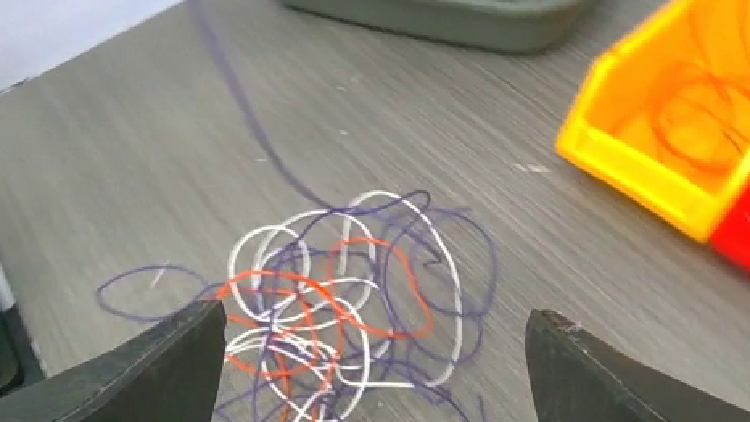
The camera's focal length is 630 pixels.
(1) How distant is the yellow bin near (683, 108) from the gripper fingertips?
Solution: 429 millimetres, roughly.
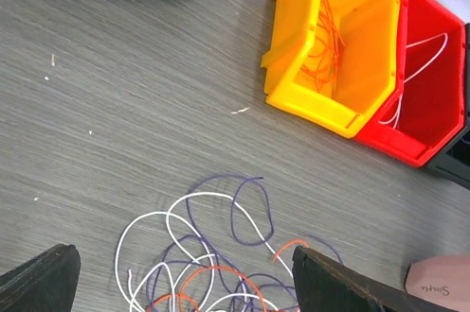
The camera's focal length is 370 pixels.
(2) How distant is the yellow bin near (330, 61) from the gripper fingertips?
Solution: 397 millimetres, roughly.
